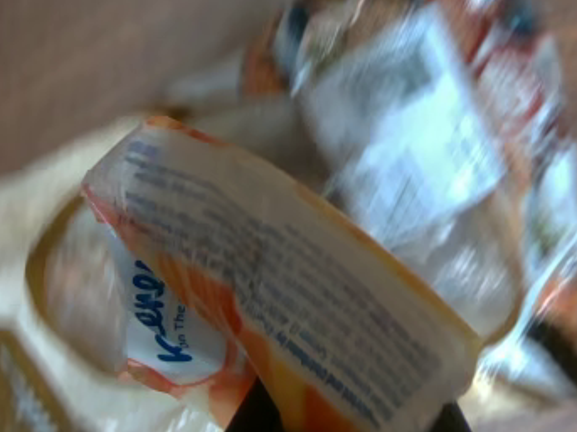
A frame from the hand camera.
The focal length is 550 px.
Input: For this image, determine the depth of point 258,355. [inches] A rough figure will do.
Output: Roughly 3 inches.
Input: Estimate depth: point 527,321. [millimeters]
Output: Roughly 160 millimeters.
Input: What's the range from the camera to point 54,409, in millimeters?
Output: Roughly 202 millimeters.
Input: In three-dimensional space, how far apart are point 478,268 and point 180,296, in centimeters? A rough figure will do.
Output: Roughly 9 centimeters.
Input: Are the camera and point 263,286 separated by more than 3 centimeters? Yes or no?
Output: Yes.
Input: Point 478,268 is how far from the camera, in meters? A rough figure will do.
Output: Roughly 0.15 meters.
